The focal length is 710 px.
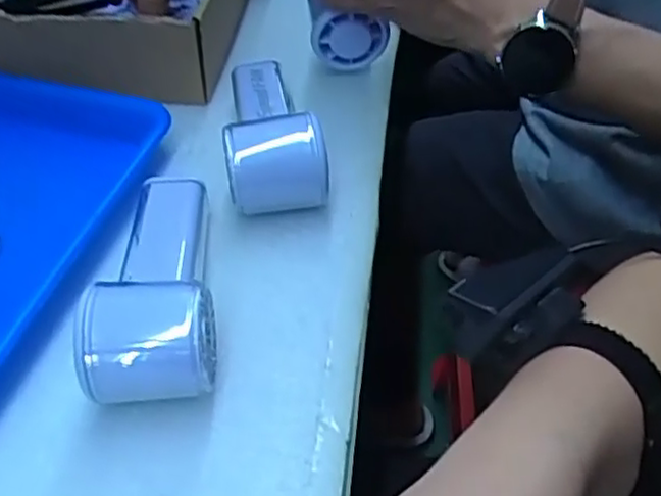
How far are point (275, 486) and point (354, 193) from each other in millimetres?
202

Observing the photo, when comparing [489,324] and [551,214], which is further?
[551,214]

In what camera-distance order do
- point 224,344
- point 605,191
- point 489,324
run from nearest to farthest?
point 489,324 → point 224,344 → point 605,191

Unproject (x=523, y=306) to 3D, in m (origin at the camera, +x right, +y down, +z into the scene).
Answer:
(0.081, 0.025, 0.300)

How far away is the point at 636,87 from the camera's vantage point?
1.402ft

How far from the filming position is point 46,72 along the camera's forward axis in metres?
0.54

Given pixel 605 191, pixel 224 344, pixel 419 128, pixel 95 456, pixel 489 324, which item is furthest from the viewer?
pixel 419 128

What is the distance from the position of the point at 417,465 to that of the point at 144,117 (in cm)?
83.6

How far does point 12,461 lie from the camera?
0.34 meters

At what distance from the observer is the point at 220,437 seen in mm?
338

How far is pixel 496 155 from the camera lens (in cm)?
69.0

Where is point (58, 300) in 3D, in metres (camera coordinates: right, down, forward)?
(-0.156, 0.030, 0.403)

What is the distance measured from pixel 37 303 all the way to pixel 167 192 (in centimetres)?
10.0

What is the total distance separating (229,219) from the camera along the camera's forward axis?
17.16 inches

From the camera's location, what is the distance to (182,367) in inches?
13.12

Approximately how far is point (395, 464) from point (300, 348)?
827 mm

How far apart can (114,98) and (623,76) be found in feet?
1.10

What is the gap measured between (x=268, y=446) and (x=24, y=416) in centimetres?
12.7

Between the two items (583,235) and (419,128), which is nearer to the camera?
(583,235)

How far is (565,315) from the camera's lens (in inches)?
11.84

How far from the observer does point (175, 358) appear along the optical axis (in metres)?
0.33

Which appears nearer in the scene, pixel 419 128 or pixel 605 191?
pixel 605 191

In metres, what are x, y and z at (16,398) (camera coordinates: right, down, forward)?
(-0.163, 0.078, 0.365)
